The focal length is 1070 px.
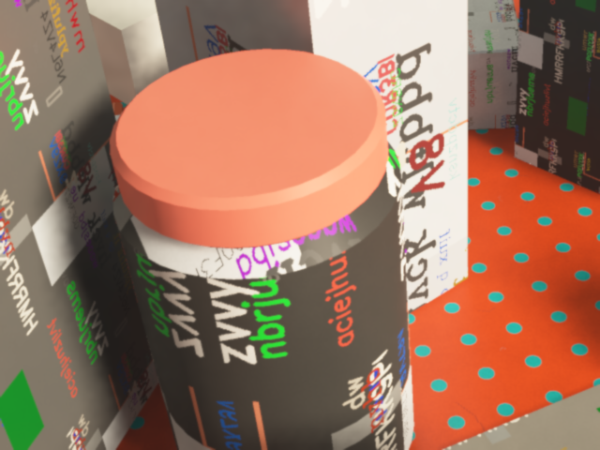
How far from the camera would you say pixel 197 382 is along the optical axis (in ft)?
0.911

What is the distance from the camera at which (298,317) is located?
0.842 ft

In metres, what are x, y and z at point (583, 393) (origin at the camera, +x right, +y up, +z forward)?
(0.090, -0.054, 0.340)

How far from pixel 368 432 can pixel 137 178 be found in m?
0.100

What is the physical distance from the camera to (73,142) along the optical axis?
0.952 ft

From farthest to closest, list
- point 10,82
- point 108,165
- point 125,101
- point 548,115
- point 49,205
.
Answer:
point 125,101
point 548,115
point 108,165
point 49,205
point 10,82

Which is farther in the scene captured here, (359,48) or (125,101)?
(125,101)

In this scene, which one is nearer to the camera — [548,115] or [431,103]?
[431,103]

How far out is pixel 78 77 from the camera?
11.31 inches

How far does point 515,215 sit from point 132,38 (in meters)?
0.187

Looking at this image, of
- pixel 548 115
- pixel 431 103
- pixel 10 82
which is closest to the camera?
pixel 10 82

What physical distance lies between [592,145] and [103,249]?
7.70 inches

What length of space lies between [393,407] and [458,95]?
10.1cm

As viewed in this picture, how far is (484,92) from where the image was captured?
0.446 meters

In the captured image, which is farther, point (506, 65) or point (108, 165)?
point (506, 65)

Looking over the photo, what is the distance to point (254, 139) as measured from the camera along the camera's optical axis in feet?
0.838

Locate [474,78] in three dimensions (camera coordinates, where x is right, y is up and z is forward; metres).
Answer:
(0.072, 0.061, 0.442)

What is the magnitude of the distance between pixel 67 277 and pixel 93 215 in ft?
0.064

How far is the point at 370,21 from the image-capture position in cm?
29.7

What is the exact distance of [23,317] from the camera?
0.282 m

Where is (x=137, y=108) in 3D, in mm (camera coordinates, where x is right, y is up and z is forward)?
(-41, 30, 271)

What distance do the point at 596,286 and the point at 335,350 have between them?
146 mm

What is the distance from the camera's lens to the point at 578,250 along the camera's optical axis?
393 mm
